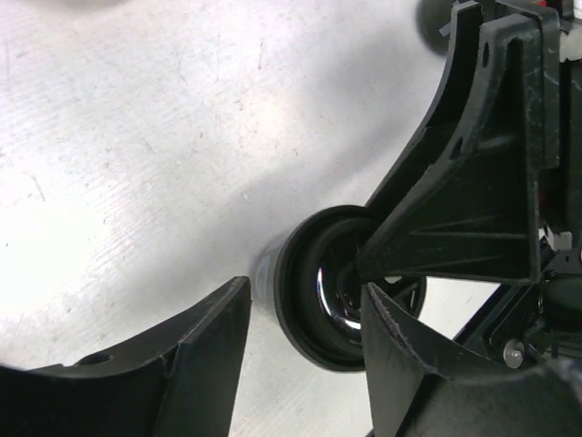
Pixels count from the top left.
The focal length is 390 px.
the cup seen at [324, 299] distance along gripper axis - 18 millimetres.
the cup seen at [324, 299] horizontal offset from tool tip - Right by 8 millimetres.
